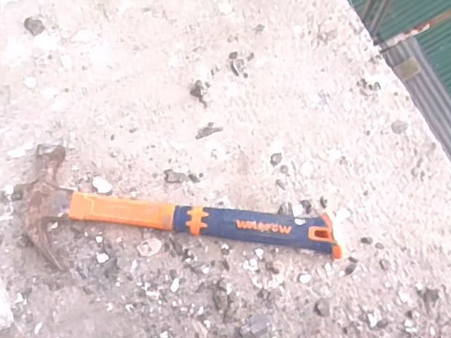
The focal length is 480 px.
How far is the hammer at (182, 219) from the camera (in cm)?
49.0
